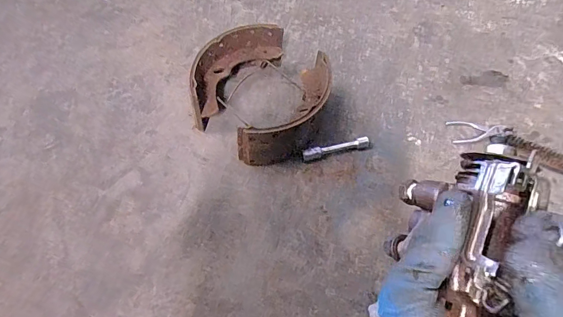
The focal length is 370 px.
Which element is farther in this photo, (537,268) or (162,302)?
(162,302)

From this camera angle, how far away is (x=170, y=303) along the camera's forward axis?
2.079 ft

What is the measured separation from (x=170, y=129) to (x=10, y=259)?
381 millimetres

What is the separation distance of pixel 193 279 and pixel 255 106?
39.3 centimetres

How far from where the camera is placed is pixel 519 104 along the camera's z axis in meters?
0.907

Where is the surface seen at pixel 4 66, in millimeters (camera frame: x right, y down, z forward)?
(-675, -225, 874)

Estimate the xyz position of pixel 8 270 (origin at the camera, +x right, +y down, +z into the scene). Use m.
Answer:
(-0.491, 0.201, 0.653)

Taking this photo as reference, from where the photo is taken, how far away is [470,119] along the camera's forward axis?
0.876 metres

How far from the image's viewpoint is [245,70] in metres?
0.888

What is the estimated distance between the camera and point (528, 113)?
89.5 cm

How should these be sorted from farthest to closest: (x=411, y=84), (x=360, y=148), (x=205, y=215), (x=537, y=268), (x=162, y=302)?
(x=411, y=84)
(x=360, y=148)
(x=205, y=215)
(x=162, y=302)
(x=537, y=268)

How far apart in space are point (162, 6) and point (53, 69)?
324 millimetres

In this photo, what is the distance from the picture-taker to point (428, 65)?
955mm

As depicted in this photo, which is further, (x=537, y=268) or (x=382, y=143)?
(x=382, y=143)

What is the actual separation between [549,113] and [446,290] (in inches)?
34.06

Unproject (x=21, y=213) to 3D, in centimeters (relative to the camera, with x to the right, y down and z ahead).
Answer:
(-50.0, 10.7, 69.8)

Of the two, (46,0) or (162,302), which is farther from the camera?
(46,0)

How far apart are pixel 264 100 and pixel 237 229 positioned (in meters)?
0.310

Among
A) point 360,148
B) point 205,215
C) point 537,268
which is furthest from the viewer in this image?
point 360,148

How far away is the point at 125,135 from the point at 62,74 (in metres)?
0.242

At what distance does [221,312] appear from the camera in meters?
0.632

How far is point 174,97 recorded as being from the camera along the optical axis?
2.752 ft

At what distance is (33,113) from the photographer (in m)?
0.807
